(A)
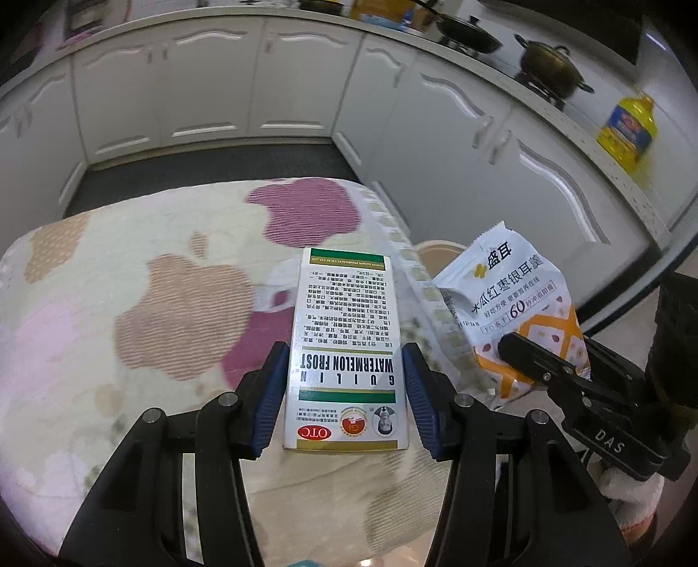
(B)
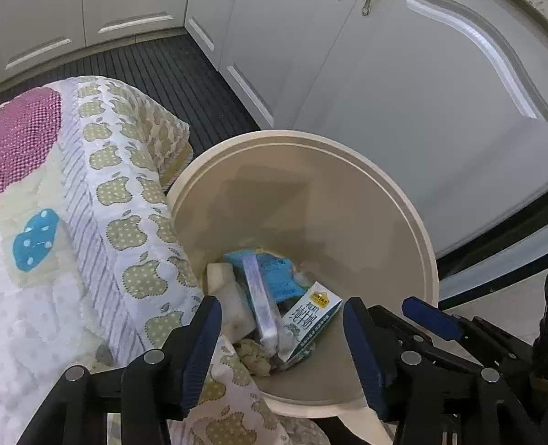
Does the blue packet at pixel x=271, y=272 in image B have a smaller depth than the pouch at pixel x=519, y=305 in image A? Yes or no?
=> no
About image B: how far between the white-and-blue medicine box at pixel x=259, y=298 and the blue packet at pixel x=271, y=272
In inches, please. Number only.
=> 2.4
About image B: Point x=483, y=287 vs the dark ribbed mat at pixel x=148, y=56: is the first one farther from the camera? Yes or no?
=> no
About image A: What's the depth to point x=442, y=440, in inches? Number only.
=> 2.6
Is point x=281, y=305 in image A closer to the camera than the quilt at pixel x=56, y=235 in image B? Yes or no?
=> no
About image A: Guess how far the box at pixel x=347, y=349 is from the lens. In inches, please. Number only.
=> 4.5
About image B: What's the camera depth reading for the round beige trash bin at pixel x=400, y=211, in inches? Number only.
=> 11.3
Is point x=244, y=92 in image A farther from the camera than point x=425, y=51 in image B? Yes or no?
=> yes
